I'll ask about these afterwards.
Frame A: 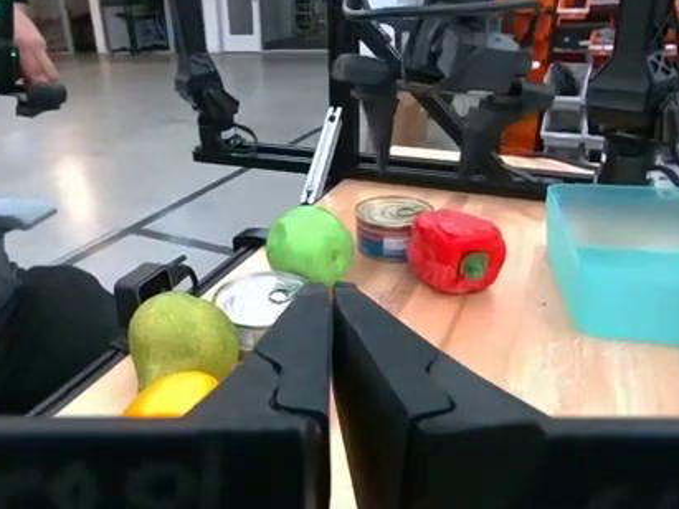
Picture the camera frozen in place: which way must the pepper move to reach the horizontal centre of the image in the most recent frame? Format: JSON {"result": "left"}
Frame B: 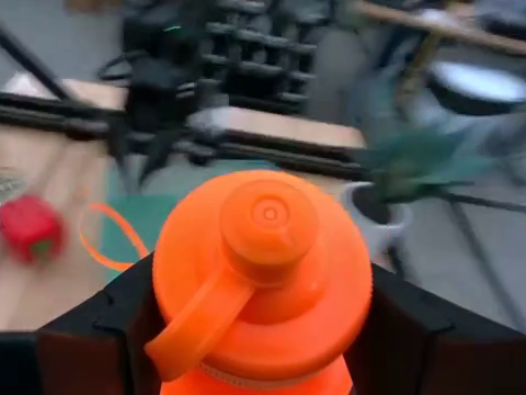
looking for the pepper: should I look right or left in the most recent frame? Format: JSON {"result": "left"}
